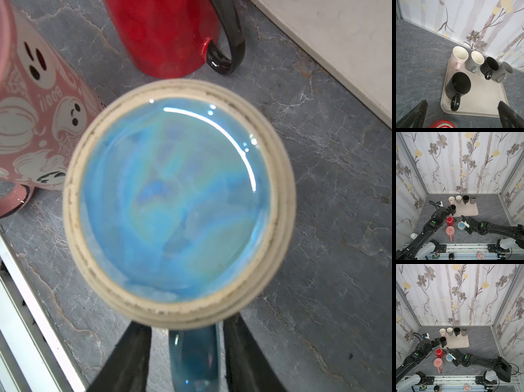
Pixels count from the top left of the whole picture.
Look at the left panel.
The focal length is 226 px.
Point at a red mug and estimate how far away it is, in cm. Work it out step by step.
Position in the image: (162, 35)
Edge pixels: (120, 39), (245, 39)
Apparent size = 245 − 120 = 125 px
Actual size ≈ 9.6 cm
Distance from the camera = focal length × actual size ÷ apparent size = 226 × 9.6 ÷ 125 = 17.4 cm
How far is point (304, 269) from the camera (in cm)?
17.3
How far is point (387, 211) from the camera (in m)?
0.171
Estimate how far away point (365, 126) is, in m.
0.180
